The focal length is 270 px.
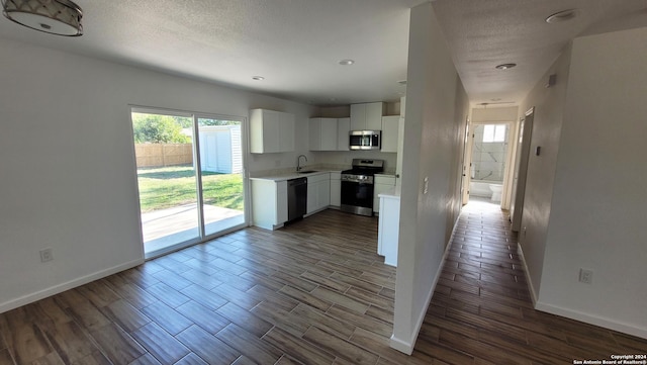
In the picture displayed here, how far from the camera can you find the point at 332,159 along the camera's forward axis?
6.77m

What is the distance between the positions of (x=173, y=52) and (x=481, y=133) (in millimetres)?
8681

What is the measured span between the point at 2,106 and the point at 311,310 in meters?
3.29

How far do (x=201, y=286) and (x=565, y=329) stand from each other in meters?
3.43

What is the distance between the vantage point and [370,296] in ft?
8.96

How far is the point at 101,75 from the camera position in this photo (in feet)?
9.57

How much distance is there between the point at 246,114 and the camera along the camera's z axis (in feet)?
15.6

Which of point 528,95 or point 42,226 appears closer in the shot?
point 42,226

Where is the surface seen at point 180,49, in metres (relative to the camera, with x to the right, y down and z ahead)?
(-1.36, -1.27, 2.54)

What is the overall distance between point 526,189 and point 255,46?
3959 mm

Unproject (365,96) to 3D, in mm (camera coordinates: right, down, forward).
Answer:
(806, -1650, 5117)

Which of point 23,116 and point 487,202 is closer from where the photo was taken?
point 23,116

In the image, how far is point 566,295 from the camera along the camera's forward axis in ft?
7.86

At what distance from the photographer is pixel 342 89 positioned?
4.44 m

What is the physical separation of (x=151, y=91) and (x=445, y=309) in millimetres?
4156

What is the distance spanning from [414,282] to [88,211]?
11.2 ft

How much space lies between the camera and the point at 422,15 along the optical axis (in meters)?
1.70

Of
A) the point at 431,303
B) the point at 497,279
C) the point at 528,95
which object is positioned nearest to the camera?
the point at 431,303

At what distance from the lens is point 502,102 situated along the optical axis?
5.38 metres

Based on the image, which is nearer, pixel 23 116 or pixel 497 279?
pixel 23 116

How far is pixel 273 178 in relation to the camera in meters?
4.95

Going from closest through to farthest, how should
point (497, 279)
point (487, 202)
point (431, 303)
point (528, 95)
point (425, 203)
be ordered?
point (425, 203)
point (431, 303)
point (497, 279)
point (528, 95)
point (487, 202)

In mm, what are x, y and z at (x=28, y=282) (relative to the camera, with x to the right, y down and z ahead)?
(-2855, 970, 2582)
